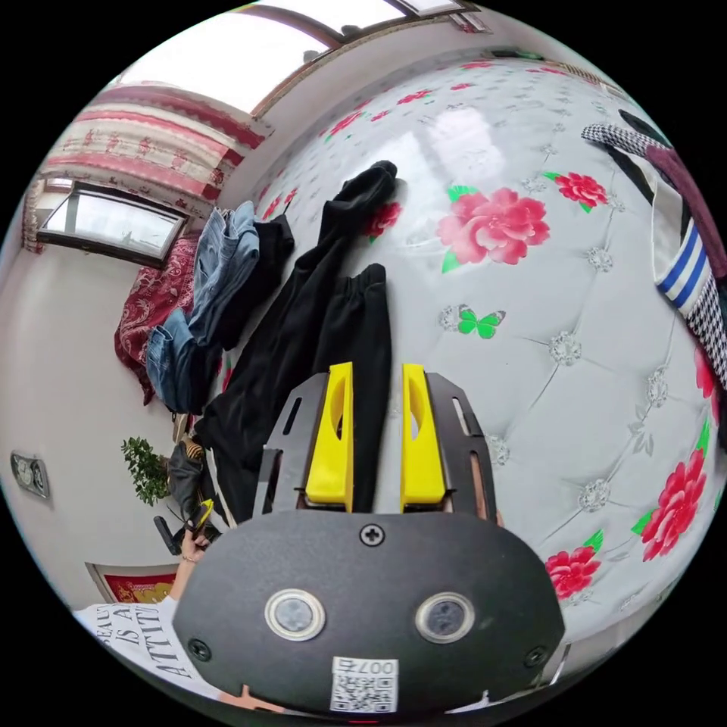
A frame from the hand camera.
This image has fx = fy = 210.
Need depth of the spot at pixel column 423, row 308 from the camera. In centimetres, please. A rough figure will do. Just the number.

25

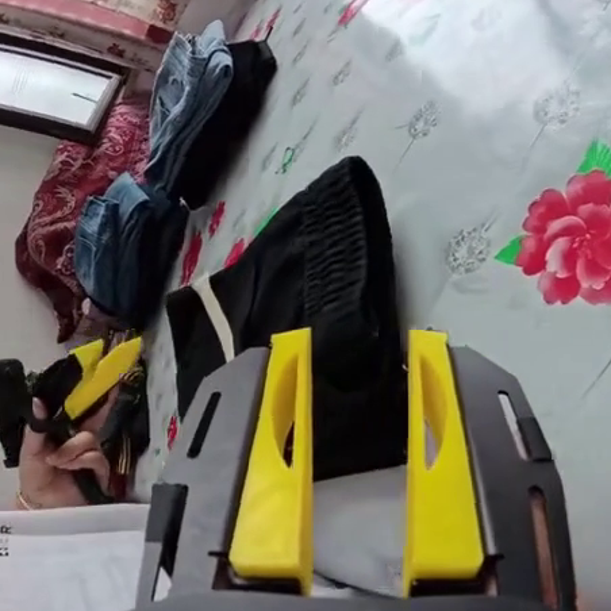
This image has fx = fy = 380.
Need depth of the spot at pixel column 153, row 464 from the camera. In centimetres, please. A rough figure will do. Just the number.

86

